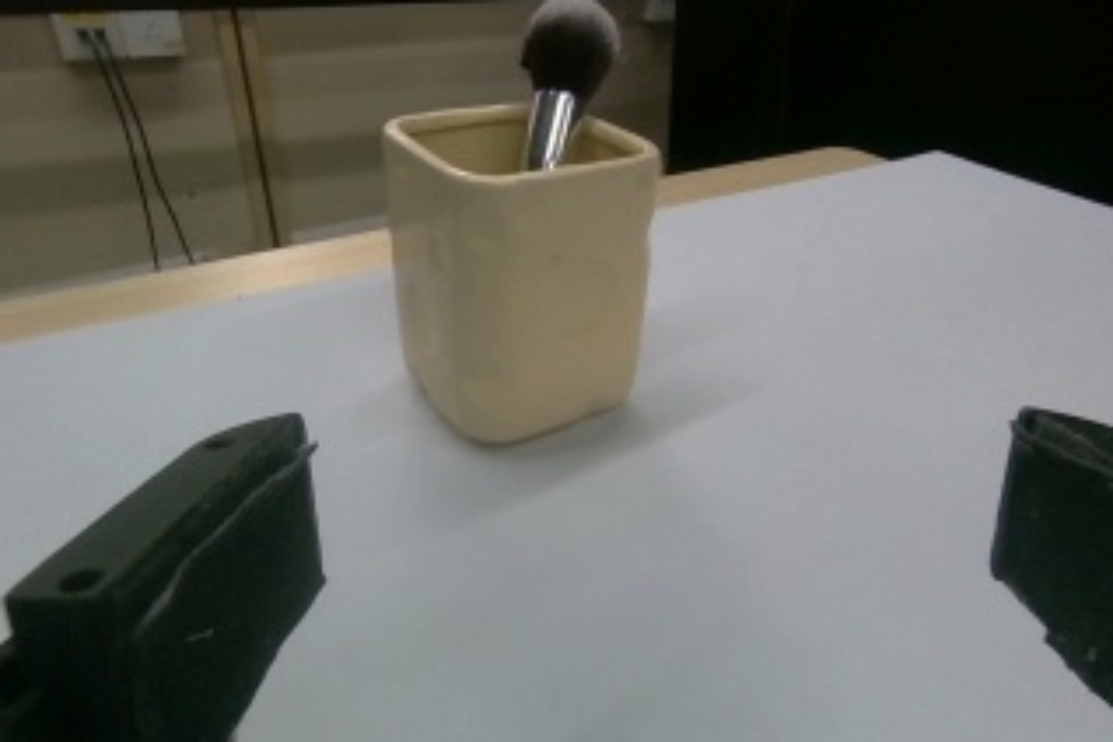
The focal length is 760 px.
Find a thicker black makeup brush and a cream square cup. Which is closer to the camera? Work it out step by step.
Thicker black makeup brush: pixel (572, 36), depth ≈ 28.1 cm
Cream square cup: pixel (516, 243), depth ≈ 24.4 cm
Comparison: 24.4 < 28.1
Closer: cream square cup
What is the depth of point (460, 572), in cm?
24.4
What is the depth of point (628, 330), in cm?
29.6
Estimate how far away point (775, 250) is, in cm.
47.3
